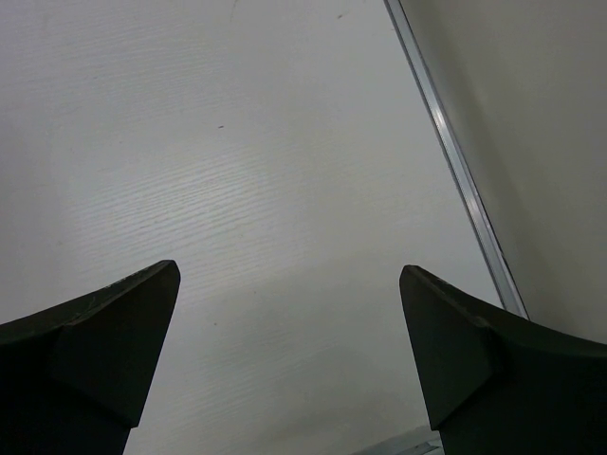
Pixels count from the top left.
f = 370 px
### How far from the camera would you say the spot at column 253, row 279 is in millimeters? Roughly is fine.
313

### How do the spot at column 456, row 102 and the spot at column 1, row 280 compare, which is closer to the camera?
spot at column 1, row 280

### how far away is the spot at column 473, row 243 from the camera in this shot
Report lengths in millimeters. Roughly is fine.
341

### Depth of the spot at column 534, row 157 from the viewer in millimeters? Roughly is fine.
322

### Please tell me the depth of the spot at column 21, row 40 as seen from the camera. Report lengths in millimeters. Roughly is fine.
324

